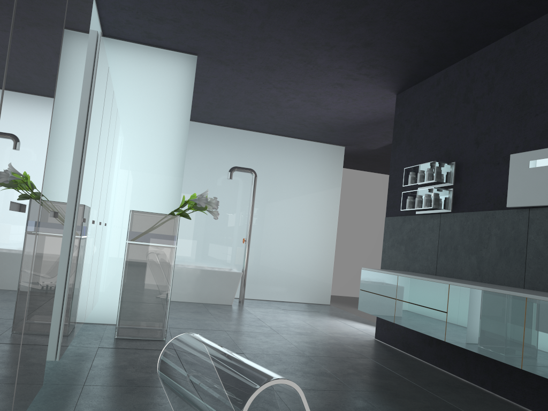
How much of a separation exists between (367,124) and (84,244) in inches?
266

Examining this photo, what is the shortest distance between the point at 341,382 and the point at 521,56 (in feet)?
12.5

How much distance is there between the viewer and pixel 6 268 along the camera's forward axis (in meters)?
1.60

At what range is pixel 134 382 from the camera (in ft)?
13.0

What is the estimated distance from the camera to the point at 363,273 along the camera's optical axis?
6188 mm

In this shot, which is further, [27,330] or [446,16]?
[446,16]

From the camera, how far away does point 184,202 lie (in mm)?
5793

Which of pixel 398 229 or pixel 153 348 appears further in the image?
pixel 398 229

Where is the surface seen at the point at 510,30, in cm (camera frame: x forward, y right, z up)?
(507, 252, 198)

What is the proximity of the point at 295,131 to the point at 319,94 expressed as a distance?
2.62m

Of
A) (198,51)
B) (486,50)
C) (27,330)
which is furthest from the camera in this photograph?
(198,51)

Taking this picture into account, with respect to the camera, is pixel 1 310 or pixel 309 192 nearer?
pixel 1 310

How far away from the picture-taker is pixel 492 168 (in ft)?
16.9

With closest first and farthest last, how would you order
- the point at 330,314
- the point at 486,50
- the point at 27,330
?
1. the point at 27,330
2. the point at 486,50
3. the point at 330,314

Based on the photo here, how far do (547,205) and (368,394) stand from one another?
236 centimetres

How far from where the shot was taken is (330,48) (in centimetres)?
597

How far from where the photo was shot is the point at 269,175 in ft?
35.5

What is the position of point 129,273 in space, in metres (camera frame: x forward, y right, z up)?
(5.54, -1.69, -0.68)

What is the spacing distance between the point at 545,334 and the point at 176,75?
5337mm

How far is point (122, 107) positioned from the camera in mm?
6342

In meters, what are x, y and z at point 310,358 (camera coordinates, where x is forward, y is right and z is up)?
(5.45, 0.42, -1.64)

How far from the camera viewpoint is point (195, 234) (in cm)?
1034

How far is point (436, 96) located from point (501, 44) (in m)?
1.19
